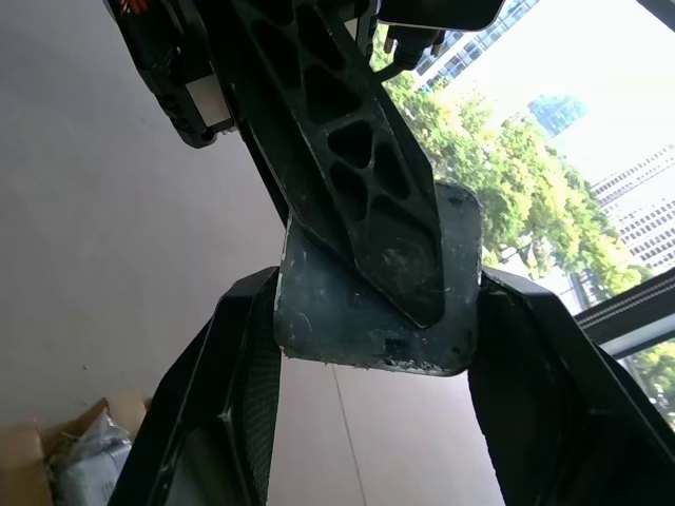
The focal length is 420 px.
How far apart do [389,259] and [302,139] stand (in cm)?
2.7

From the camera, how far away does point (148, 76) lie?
0.10 metres

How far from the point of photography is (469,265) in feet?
0.27

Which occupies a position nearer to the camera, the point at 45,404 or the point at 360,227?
the point at 360,227

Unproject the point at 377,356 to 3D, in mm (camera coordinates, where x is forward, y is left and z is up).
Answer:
(80, -9, -20)

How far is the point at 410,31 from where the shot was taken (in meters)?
0.14

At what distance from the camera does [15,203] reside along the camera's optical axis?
236 millimetres

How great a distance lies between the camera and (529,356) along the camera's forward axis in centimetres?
6.6

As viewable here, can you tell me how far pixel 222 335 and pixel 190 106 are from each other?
0.07m

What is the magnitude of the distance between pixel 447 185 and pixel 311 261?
31 millimetres

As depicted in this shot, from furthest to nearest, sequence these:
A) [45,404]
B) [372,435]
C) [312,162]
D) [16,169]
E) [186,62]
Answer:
1. [372,435]
2. [16,169]
3. [45,404]
4. [186,62]
5. [312,162]

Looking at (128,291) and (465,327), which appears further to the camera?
(128,291)

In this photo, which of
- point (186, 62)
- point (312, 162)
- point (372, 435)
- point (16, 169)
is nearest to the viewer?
point (312, 162)

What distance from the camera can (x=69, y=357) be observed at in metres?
0.21

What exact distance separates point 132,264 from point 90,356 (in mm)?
70

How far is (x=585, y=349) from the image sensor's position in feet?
0.21

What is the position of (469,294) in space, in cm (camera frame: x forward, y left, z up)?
(8.0, -2.6, -0.8)

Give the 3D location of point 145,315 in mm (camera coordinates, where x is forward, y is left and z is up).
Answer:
(256, 115, -39)

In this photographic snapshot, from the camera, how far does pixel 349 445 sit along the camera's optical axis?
319 millimetres

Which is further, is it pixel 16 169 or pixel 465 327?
pixel 16 169

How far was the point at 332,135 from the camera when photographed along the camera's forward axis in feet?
0.25

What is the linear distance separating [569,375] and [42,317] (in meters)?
0.24
